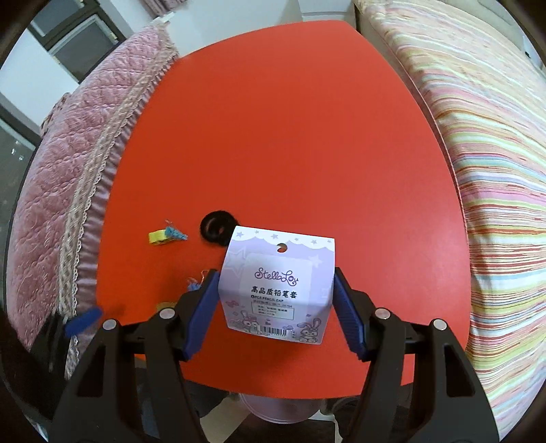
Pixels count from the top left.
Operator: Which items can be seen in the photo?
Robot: A red table, a lilac box, a black ring, small colourful objects, a pink quilted cover, a striped fabric and black gripper fingers
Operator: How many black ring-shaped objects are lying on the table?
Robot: One
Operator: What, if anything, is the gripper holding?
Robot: The gripper is holding a pale lilac box with a printed label between its fingers.
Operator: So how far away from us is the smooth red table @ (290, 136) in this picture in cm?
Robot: around 23.9 centimeters
